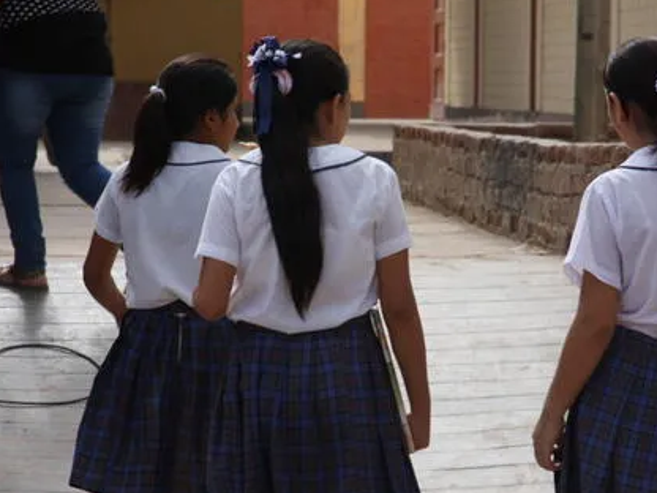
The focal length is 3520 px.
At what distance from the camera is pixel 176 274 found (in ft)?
27.5

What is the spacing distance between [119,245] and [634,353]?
2.13 metres

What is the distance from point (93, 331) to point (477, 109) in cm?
2751

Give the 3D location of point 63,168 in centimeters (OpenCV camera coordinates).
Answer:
(-96, -28, 1275)

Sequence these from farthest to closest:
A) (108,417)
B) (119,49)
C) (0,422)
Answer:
1. (119,49)
2. (0,422)
3. (108,417)

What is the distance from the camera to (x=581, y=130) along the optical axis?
63.2 feet

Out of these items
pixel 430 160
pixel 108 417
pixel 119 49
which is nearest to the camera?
pixel 108 417

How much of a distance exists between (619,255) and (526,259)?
8.47 metres

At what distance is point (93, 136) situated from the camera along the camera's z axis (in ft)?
42.1

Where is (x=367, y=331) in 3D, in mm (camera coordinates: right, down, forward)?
(80, 175, 7305)

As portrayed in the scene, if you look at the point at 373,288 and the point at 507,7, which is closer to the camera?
the point at 373,288

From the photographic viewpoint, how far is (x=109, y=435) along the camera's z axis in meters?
8.41

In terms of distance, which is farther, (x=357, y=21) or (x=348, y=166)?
(x=357, y=21)

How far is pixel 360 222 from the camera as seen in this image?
7.16m

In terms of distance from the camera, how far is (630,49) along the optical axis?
699cm

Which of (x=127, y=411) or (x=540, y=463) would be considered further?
(x=127, y=411)

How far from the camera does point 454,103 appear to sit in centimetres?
4263

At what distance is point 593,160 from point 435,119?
29394 mm

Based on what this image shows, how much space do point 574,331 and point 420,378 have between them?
0.58 meters

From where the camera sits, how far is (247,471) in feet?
23.7

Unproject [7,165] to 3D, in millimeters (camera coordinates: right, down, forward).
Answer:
(-1189, -301, 13024)

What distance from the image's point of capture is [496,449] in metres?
11.5

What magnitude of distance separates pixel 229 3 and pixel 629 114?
27.6 meters
